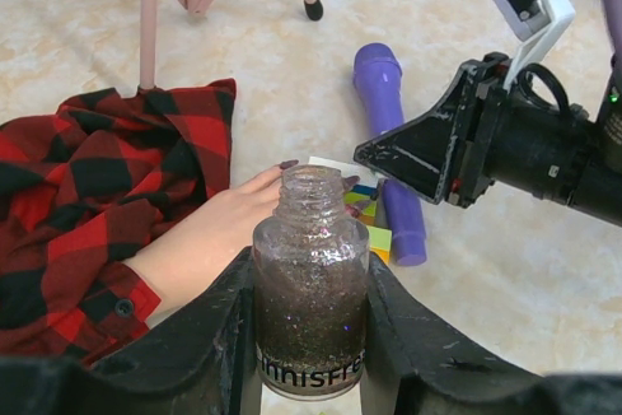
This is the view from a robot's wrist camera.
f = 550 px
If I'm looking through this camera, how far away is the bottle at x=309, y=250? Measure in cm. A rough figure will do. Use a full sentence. From the lens, the bottle at x=309, y=250 is about 10 cm away.
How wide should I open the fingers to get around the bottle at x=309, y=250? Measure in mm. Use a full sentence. A gripper closing on the bottle at x=309, y=250 needs an opening of about 22 mm.
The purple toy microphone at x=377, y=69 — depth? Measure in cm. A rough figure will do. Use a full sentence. In camera coordinates, the purple toy microphone at x=377, y=69 has a depth of 53 cm.
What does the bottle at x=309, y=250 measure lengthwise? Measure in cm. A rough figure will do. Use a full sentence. Along its longest axis, the bottle at x=309, y=250 measures 5 cm.
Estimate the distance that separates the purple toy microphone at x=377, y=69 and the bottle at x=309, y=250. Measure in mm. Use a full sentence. The real-world distance between the purple toy microphone at x=377, y=69 and the bottle at x=309, y=250 is approximately 455 mm.
